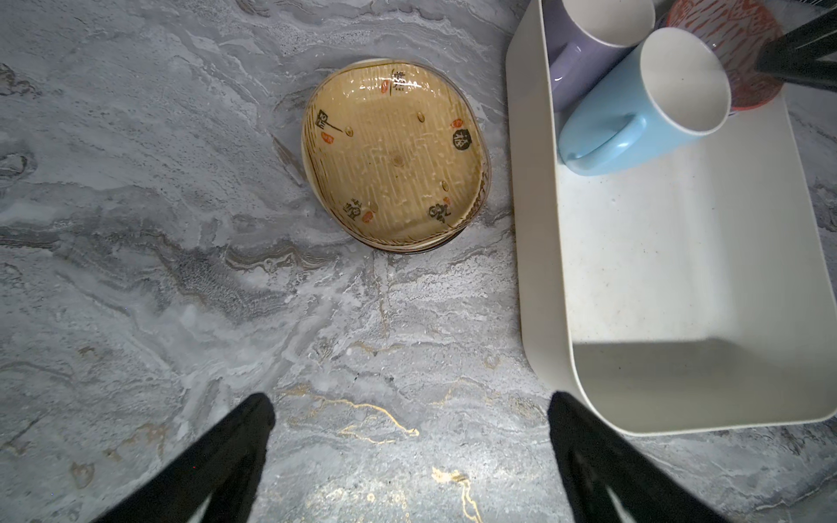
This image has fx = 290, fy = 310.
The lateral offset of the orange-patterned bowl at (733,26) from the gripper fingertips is 32 centimetres to the right.
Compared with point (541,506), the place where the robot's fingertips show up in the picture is higher.
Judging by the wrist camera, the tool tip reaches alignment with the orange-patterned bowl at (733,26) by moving up.
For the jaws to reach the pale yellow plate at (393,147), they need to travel 1 centimetre to the left, 4 centimetres up and 20 centimetres forward.
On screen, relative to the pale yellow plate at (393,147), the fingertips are lower.
